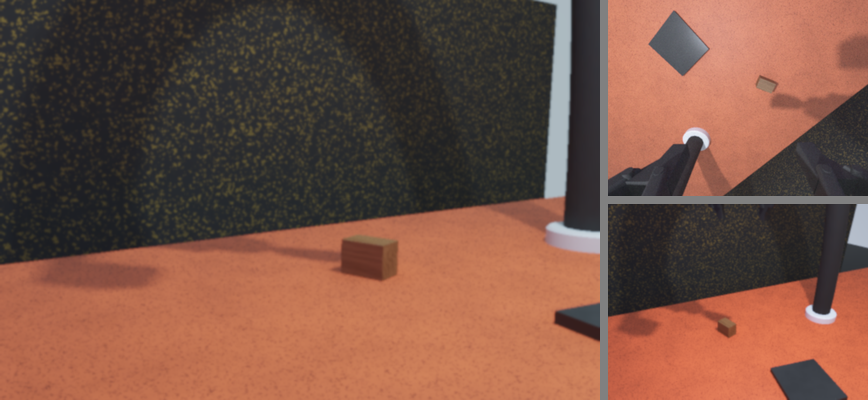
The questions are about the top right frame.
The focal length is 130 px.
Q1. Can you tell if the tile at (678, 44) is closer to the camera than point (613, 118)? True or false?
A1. true

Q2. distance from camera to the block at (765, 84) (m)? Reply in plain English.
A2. Measured from the camera, the block at (765, 84) is 0.342 m away.

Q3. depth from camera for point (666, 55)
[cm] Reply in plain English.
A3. The range from the camera to point (666, 55) is 35.3 cm.

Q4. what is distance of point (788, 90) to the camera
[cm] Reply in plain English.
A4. Measured from the camera, point (788, 90) is 37.9 cm away.

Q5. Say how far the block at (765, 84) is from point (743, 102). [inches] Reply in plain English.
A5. The estimated distance from point (743, 102) to the block at (765, 84) is 3.8 in.

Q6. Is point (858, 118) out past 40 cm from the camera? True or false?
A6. true

